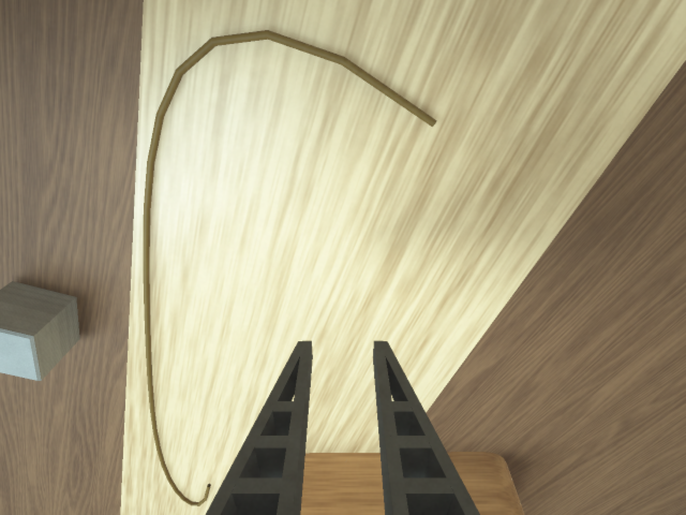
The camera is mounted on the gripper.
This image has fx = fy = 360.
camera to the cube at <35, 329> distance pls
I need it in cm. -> 19.7 cm
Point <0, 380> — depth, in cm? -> 26.8 cm
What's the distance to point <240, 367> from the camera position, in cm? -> 25.2 cm
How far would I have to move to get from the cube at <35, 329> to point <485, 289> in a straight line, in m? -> 0.251 m
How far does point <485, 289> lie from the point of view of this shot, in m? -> 0.211 m
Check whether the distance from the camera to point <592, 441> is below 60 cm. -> yes
